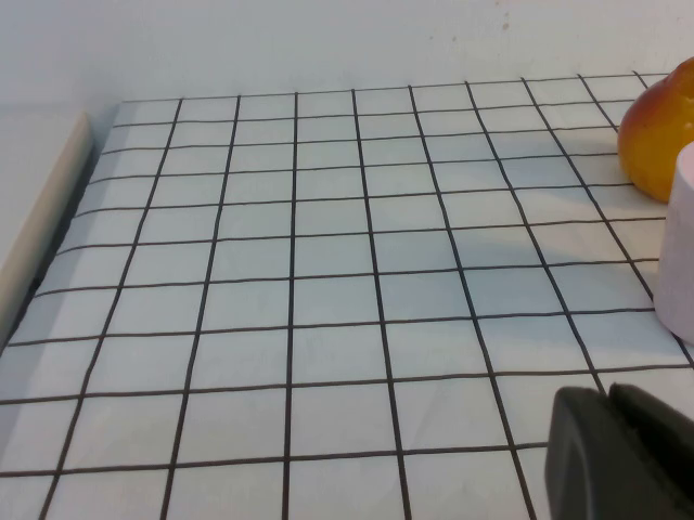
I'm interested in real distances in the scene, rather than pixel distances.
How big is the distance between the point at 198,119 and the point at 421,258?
23.6cm

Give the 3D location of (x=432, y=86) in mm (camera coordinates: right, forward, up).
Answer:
(69, 553, 151)

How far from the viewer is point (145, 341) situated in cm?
33.6

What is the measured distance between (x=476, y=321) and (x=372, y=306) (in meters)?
0.06

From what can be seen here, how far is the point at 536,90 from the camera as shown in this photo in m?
0.54

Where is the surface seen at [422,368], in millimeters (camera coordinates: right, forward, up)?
(35, 318, -49)

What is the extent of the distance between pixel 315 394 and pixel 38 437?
0.12 metres

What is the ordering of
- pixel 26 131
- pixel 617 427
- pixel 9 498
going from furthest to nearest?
1. pixel 26 131
2. pixel 9 498
3. pixel 617 427

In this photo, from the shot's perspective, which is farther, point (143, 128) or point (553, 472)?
point (143, 128)

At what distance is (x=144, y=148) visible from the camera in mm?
485

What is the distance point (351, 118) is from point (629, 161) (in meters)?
0.21

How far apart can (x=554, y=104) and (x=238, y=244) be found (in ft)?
0.94

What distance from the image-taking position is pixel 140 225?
41.2cm

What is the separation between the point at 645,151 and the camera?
1.321 ft

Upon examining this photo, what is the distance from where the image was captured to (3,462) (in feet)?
0.93

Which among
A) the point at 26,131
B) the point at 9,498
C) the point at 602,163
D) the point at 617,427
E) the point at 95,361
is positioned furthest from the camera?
the point at 26,131

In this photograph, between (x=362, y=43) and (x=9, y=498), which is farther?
(x=362, y=43)

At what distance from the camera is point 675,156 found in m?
0.39

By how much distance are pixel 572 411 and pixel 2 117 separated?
0.54 m

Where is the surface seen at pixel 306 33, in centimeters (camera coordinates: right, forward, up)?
(-3.4, 52.4, 18.5)

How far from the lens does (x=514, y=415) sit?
0.30 metres

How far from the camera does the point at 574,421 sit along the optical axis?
10.2 cm
